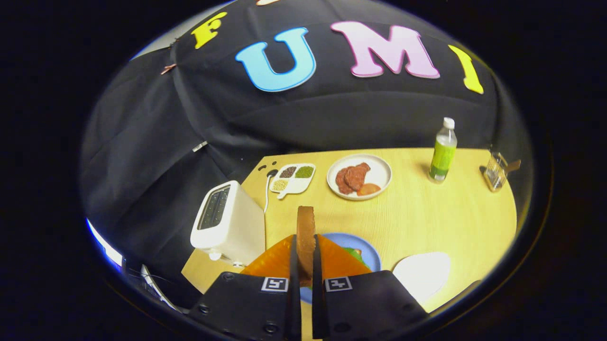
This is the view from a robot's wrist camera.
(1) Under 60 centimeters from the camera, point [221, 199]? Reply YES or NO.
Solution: YES
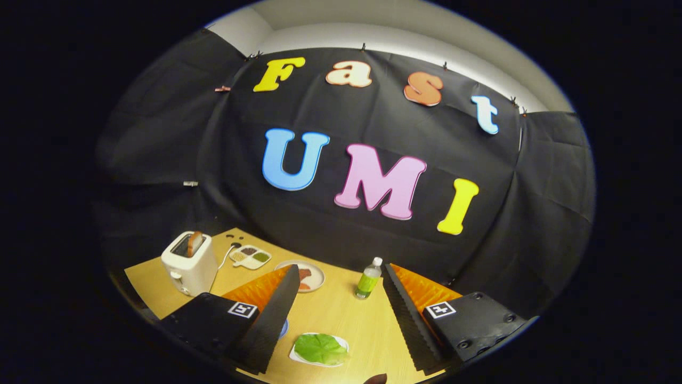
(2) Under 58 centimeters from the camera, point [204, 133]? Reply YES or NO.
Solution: NO
